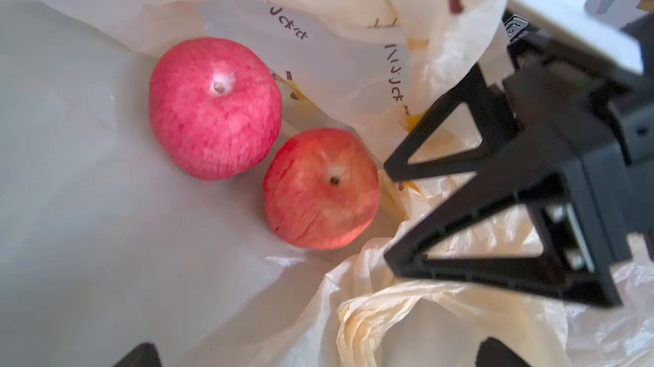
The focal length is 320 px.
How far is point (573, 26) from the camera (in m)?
0.110
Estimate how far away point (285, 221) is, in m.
0.189
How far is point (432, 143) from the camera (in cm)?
18.8
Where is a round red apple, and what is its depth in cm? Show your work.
Location: (214, 91)
Edges: (157, 137), (271, 74)
Size in pixels = sqrt((271 - 157)**2 + (137 - 74)**2) = 130 px
Physical size ~ 6.9 cm
Depth = focal length * physical size / size in pixels = 320 * 6.9 / 130 = 17.0 cm
